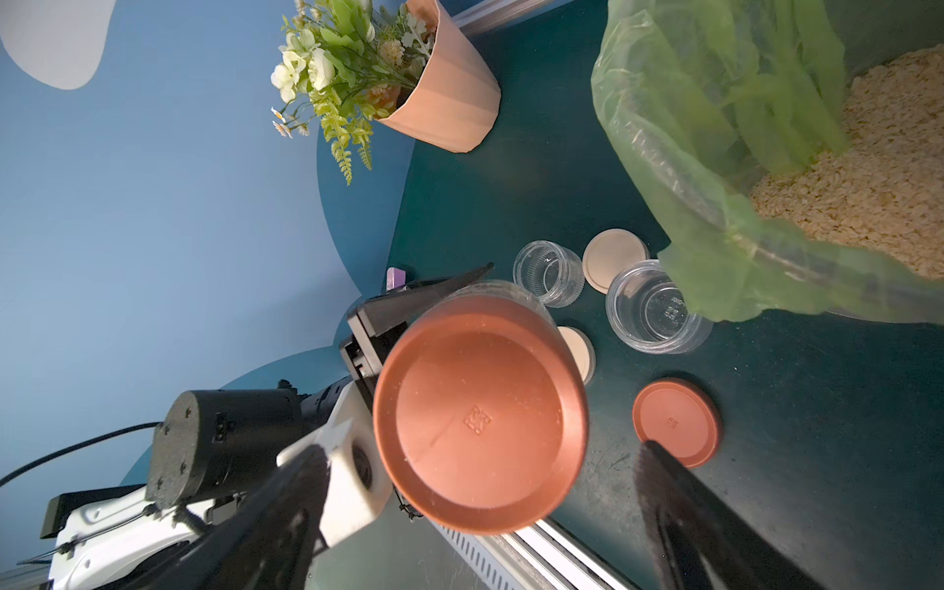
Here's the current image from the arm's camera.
(1) Which of the peach flowerpot or the rust-red lid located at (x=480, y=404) would a ball rolled straight from the camera at constant speed hit first, if aimed at each in turn?
a) the rust-red lid
b) the peach flowerpot
Solution: a)
(2) If a flash went off at the camera, which object would its light reach first, the rust-red lid or the peach flowerpot?
a) the rust-red lid
b) the peach flowerpot
Solution: a)
